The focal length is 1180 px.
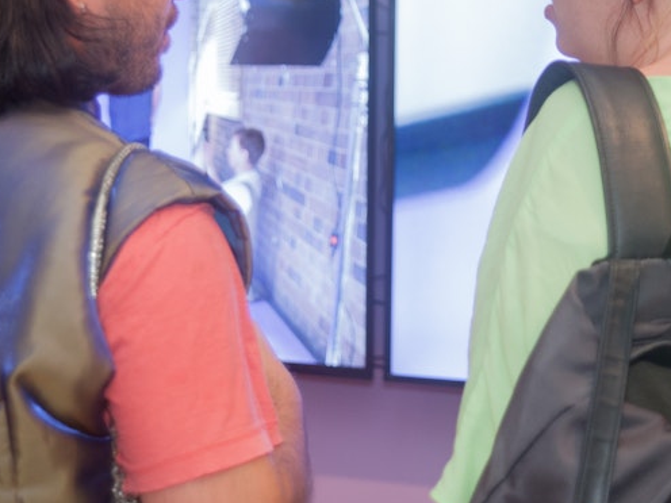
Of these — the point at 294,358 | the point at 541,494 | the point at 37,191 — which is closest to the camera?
the point at 541,494

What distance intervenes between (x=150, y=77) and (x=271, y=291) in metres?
1.00

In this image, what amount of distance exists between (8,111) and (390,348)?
1.11 meters

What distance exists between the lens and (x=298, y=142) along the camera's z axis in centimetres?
211

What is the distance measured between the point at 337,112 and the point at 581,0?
1031 millimetres

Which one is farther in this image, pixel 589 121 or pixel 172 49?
pixel 172 49

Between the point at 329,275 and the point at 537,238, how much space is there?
3.87ft

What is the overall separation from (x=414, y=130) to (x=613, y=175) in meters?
1.13

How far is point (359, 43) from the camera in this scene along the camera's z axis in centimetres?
205

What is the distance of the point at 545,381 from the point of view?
2.83ft

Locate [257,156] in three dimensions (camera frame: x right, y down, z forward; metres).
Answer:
(-0.14, -0.17, 2.15)

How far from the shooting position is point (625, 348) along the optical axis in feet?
2.77

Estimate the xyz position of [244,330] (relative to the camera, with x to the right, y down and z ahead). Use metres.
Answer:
(-0.08, 0.07, 1.04)

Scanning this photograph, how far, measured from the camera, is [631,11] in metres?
1.03

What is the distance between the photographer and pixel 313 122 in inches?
82.4

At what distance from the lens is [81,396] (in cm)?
100

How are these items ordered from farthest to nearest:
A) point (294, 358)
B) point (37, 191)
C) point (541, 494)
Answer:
point (294, 358) > point (37, 191) > point (541, 494)

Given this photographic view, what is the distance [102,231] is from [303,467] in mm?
295

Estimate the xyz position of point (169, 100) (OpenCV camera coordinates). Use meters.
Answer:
(-0.30, -0.28, 2.18)

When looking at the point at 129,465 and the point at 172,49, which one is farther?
the point at 172,49

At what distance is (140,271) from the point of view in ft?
3.25

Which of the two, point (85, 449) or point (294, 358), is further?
point (294, 358)

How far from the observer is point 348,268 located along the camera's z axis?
207 centimetres
